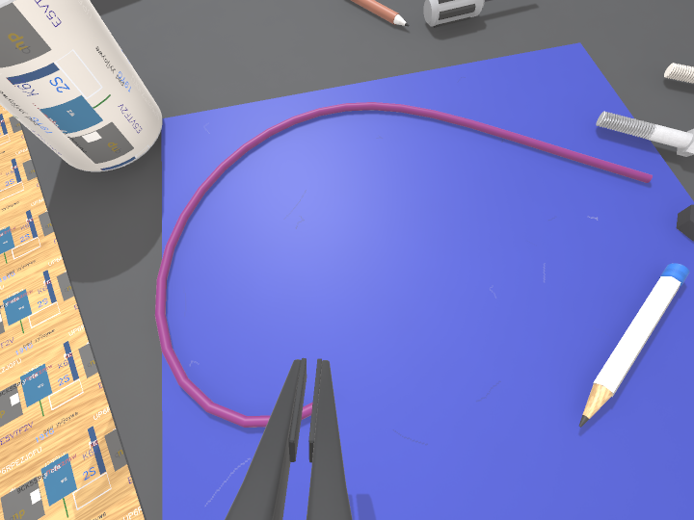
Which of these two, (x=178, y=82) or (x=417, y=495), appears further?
(x=178, y=82)

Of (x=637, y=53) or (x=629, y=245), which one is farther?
(x=637, y=53)

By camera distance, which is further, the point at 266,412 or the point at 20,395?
the point at 20,395

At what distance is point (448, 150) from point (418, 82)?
68 mm

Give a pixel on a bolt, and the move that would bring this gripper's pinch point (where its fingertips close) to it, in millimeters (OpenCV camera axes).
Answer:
(650, 132), offset (210, -123, 103)

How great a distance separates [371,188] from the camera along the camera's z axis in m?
0.238

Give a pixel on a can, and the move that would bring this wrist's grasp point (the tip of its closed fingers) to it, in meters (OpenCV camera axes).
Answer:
[74, 84], offset (-0.133, -0.134, 0.061)

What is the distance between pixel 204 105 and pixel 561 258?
270 mm

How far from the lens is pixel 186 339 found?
20.1 centimetres

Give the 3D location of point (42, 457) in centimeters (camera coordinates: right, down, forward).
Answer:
(-61.3, 39.9, 72.9)

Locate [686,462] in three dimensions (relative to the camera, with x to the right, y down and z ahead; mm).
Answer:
(159, 95, 170)

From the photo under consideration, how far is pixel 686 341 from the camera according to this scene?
0.629 ft

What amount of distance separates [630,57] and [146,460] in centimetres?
42.4

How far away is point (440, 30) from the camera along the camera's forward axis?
30.2 cm

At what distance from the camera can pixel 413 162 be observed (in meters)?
0.245

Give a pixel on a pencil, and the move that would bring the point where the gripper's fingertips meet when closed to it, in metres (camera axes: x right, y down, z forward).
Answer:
(634,339), offset (0.159, 0.001, 0.051)

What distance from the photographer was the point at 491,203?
230mm

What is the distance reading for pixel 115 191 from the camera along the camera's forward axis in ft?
0.811

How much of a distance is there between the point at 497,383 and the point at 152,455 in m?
0.178

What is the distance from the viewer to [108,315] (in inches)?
8.33
